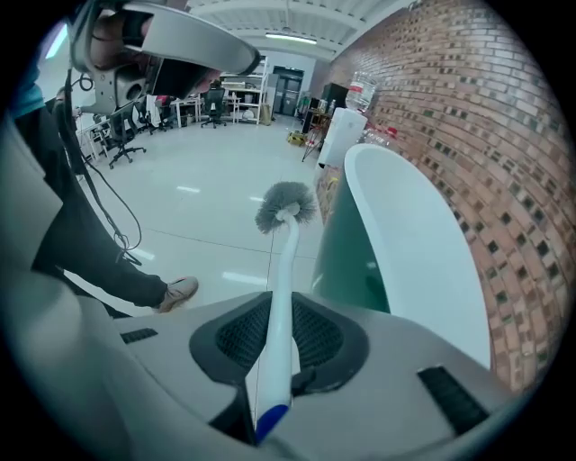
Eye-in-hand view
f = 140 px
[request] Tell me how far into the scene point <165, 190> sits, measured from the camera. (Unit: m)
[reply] 0.987m.
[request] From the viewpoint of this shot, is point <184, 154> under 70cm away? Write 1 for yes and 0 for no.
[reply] 0
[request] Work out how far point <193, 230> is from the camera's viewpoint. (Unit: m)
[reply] 0.791m.
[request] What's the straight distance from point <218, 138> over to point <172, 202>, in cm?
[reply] 194.7cm.
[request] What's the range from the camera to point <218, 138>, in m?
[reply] 2.156m.
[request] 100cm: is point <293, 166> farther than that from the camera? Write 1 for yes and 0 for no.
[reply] 1
